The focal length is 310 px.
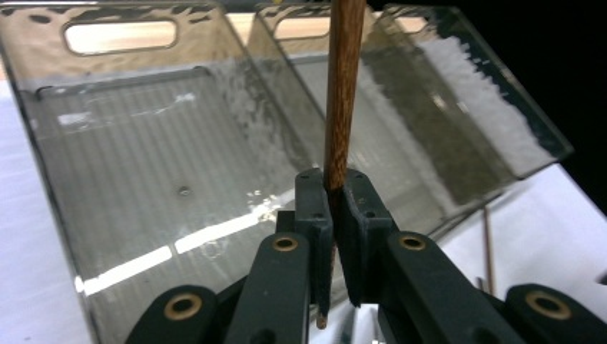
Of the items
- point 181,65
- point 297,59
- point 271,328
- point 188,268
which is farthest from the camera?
point 297,59

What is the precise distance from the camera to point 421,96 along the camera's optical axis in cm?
34.9

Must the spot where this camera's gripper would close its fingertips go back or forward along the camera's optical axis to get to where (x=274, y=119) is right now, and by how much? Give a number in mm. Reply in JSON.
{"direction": "forward", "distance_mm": 138}

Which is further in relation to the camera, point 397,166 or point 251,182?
point 397,166

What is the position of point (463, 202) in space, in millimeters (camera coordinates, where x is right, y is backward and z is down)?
(175, -340, 33)

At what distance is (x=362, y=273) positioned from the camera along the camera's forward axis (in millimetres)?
76

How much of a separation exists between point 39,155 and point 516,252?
46.8 cm

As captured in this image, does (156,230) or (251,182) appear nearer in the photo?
(156,230)

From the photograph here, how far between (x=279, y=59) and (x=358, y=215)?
22.9 centimetres

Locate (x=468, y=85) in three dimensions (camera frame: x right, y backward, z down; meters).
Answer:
(0.254, -0.474, -0.134)

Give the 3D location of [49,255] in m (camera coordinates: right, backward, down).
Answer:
(-0.170, -0.206, 0.056)

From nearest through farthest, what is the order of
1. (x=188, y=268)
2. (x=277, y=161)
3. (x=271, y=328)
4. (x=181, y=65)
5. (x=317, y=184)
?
(x=271, y=328)
(x=317, y=184)
(x=188, y=268)
(x=277, y=161)
(x=181, y=65)

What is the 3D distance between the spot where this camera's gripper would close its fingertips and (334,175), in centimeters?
2.1

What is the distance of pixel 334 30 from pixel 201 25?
0.853ft

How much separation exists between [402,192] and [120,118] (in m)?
0.29

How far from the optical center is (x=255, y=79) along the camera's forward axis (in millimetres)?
256

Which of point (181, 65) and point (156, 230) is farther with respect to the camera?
point (181, 65)

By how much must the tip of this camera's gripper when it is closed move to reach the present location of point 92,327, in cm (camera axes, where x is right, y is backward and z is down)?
(-11.1, -3.4, 6.7)

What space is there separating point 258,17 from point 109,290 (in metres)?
0.26

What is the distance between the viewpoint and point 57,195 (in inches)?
8.80

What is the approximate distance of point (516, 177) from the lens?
315 mm

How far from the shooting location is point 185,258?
236mm

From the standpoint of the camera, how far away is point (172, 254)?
0.23 m

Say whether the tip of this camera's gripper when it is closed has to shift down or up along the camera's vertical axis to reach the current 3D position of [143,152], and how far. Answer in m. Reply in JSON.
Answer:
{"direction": "up", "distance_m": 0.024}

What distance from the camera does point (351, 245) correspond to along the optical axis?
3.28 inches

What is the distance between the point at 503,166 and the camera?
31.9cm

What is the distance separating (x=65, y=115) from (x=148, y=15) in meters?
0.11
